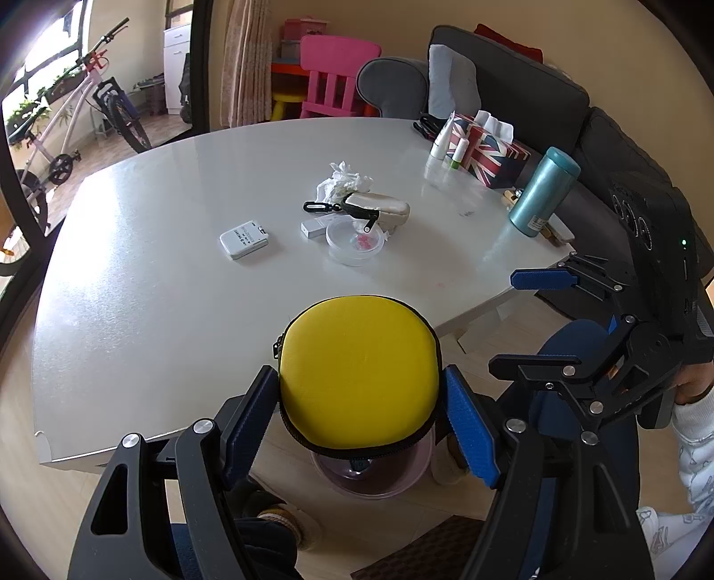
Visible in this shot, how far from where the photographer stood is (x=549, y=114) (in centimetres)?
79.2

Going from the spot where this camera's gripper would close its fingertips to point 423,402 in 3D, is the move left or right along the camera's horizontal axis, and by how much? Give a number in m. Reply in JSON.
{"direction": "right", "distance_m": 0.026}

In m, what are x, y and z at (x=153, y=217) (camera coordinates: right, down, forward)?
(-0.273, -0.111, 0.272)

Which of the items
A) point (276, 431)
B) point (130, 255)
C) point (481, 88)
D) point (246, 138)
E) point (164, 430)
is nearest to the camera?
point (164, 430)

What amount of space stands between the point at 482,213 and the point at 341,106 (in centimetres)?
103.8

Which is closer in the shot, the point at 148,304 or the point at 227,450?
the point at 227,450

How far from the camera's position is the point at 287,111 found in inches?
48.33

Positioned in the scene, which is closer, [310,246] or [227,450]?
[227,450]

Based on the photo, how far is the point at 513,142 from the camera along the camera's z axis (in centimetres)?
44.6

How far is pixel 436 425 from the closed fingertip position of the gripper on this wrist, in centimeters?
58.1

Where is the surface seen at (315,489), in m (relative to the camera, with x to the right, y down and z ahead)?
(-0.102, 0.422, 0.509)

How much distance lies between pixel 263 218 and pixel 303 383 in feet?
0.83

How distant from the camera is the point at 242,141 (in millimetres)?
411

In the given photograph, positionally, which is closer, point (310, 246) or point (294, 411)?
point (294, 411)

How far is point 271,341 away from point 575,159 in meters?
1.51

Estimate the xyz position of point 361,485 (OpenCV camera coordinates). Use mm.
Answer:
(0, 397, 501)

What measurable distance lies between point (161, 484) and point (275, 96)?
160.9cm

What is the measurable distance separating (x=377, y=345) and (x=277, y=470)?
1.882 feet

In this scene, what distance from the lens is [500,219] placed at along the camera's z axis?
16.21 inches

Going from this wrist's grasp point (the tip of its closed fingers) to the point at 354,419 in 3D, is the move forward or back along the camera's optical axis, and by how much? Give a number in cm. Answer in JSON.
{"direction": "back", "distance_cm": 3.0}

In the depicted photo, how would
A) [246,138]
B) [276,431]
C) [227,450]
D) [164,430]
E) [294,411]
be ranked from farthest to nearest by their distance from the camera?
[276,431], [246,138], [164,430], [294,411], [227,450]

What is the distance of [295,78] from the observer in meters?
1.14

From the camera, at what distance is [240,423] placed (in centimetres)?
7.7

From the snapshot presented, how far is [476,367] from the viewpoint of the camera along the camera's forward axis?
765 mm

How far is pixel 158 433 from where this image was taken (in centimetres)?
15.4

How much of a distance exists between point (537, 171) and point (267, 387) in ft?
1.53

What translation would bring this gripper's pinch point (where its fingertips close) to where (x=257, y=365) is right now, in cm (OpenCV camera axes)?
(-8.3, 1.6, 7.7)
